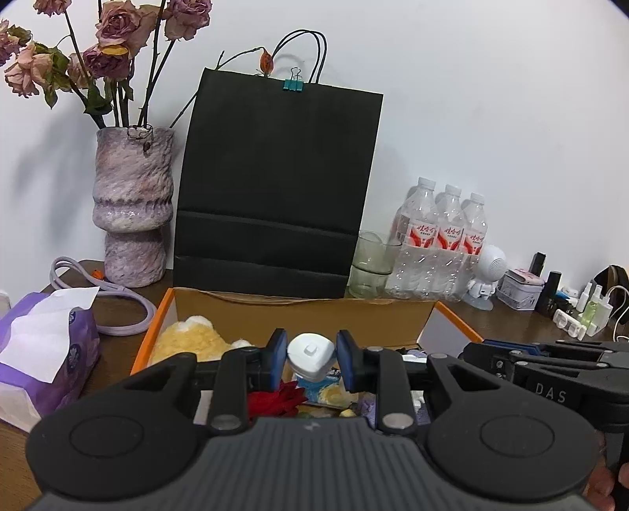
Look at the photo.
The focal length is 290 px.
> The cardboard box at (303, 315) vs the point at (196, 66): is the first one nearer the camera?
yes
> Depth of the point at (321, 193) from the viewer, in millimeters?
~384 millimeters
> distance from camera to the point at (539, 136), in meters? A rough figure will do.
~0.50 meters
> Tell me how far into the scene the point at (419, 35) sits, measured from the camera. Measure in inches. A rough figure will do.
~16 inches
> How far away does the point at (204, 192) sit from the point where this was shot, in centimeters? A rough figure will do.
~36 centimeters
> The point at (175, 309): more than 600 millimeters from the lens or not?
no
